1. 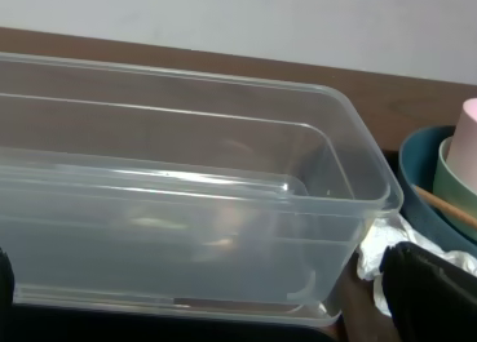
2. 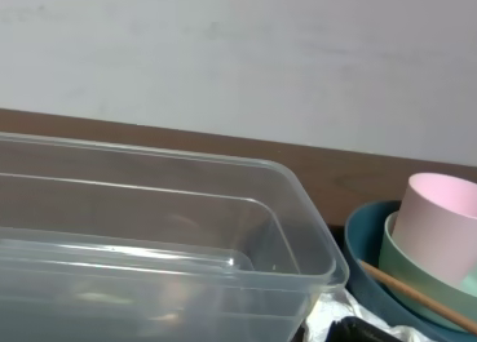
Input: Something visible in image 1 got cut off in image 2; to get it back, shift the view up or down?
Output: Down.
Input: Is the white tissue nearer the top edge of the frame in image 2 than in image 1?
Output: No.
